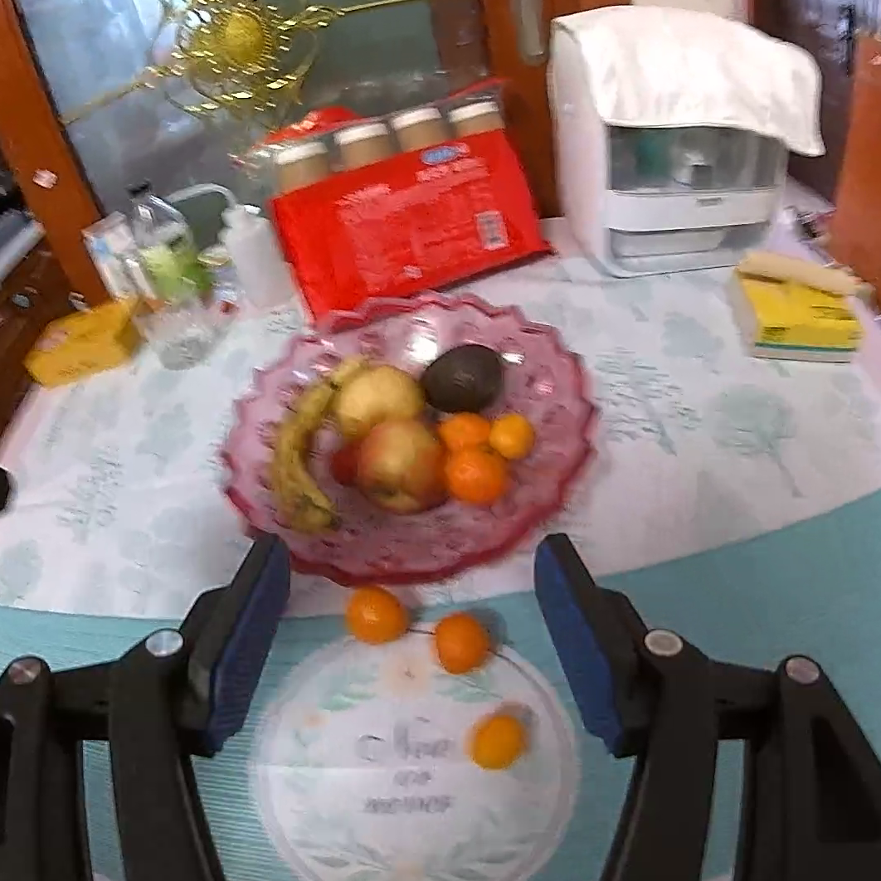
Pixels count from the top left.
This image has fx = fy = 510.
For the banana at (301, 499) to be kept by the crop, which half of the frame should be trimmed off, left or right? right
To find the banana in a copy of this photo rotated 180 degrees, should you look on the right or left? right
